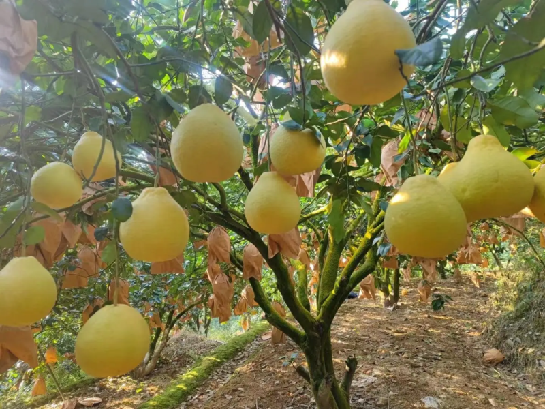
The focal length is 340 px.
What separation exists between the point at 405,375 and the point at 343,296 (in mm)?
1428

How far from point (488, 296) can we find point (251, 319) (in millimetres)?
6372

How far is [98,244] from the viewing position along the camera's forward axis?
4.63 feet

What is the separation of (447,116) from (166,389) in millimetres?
4494

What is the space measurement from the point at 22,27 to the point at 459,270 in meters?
8.86

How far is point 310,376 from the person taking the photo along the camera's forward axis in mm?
2246

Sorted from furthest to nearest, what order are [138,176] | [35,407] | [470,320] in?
1. [470,320]
2. [35,407]
3. [138,176]

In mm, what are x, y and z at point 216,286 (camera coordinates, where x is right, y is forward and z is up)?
(-360, 2217, -532)

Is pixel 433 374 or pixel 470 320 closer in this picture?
pixel 433 374

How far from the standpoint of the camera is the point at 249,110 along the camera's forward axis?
117 centimetres

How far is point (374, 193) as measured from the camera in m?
2.61

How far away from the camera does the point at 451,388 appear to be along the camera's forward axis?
2.96m

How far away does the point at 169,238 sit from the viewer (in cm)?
53

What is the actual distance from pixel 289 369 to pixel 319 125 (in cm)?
359

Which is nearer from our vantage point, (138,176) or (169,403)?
(138,176)

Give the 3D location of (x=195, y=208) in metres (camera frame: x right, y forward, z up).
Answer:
(-0.32, 1.40, -0.02)

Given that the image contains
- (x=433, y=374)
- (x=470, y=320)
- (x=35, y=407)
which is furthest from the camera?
(x=470, y=320)

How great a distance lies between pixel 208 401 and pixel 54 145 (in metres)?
3.16

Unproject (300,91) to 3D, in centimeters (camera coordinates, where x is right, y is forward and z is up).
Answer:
(7, 83, 27)

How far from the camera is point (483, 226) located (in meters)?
3.42

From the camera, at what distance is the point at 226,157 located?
1.72 ft

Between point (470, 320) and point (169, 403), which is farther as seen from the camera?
point (470, 320)

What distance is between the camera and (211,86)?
3.91 ft
